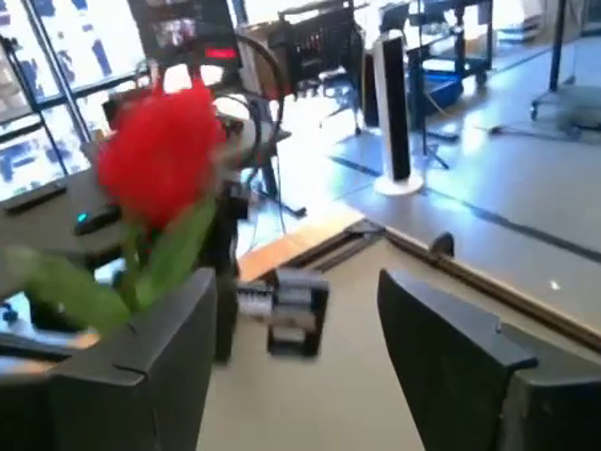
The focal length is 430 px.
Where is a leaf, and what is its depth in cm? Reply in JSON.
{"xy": [64, 286], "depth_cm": 24.9}
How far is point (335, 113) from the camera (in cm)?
401.3
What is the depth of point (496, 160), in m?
2.882
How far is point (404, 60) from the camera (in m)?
2.434
